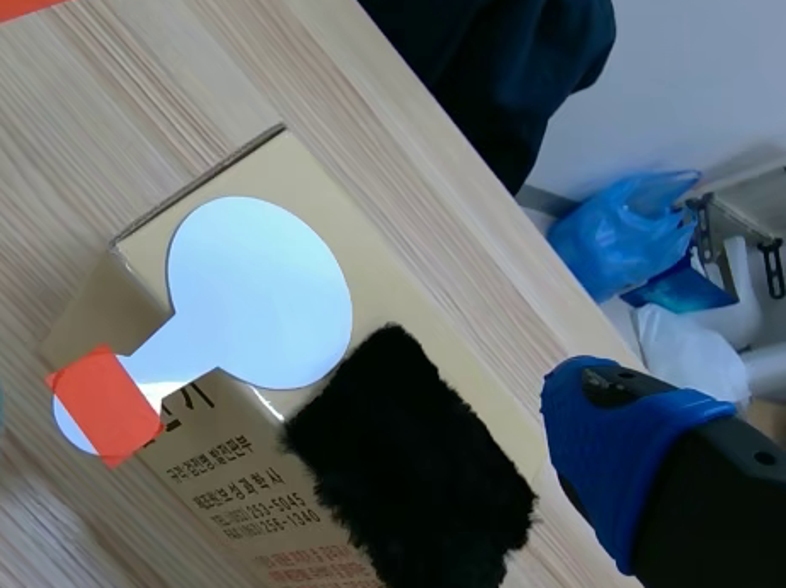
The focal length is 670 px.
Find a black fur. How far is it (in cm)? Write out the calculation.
Position in the image: (412, 471)
Edges: (333, 375), (497, 586)
Apparent size = √((497 - 333)² + (586 - 375)²) = 267 px
Physical size ≈ 9.2 cm
Distance = focal length × physical size / apparent size = 670 × 9.2 / 267 = 23.1 cm
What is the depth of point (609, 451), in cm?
9.5
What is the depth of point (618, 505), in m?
0.09
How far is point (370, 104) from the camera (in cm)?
44.9
